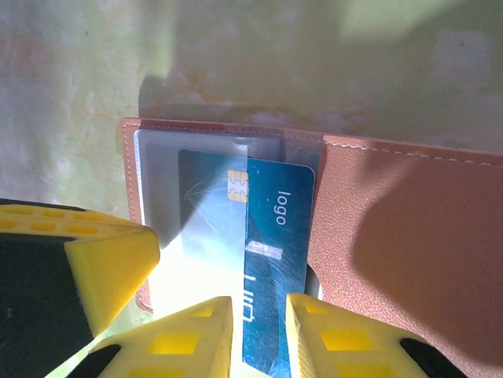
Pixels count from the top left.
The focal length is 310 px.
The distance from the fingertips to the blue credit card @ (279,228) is 2.6 cm.
